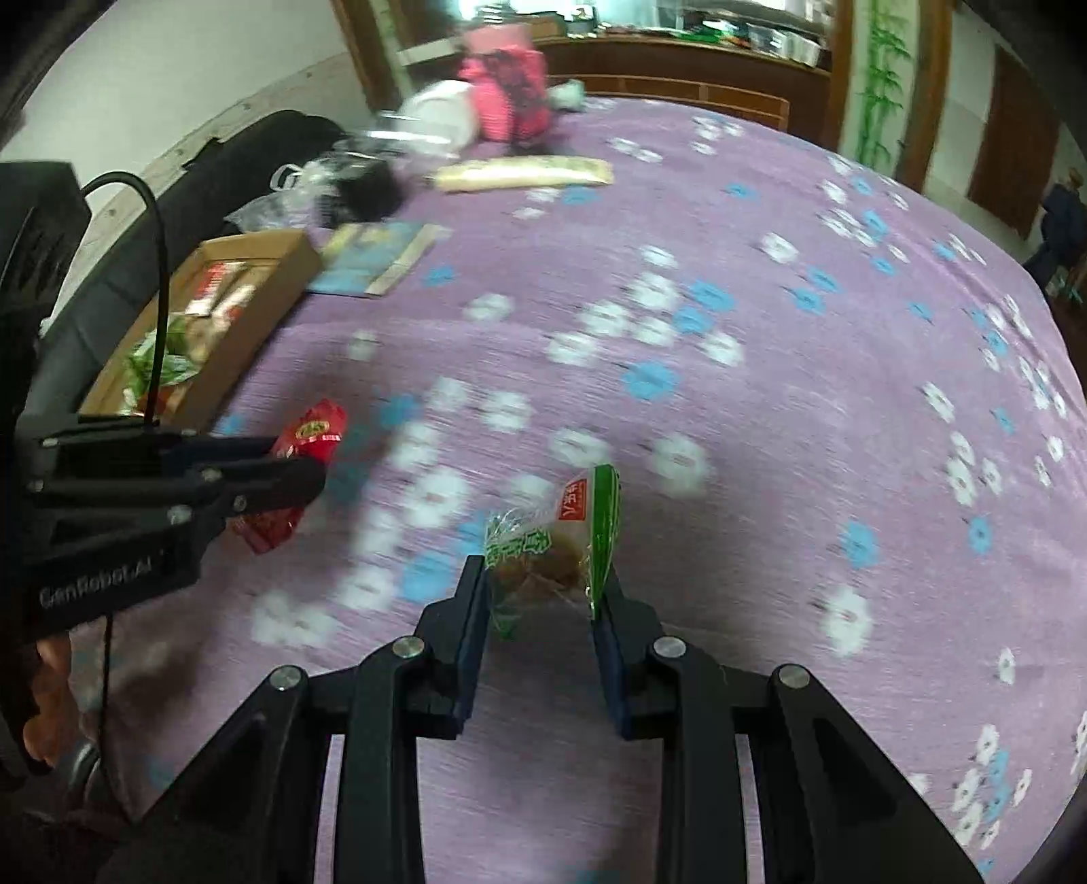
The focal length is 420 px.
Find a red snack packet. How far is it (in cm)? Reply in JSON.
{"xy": [311, 437], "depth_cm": 13.7}
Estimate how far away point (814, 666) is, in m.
0.111
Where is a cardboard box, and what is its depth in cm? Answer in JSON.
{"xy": [280, 259], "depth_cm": 21.7}
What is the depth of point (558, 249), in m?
0.231
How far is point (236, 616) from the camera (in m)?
0.147
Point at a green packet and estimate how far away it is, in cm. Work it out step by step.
Location: (552, 551)
Opposite edges: (485, 558), (614, 542)
Apparent size = sqrt((614 - 485)^2 + (558 - 542)^2) = 130 px
True size ≈ 3.4 cm
Distance from the camera = focal length * true size / apparent size = 420 * 3.4 / 130 = 11.0 cm
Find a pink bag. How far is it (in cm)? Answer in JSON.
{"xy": [518, 121], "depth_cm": 28.4}
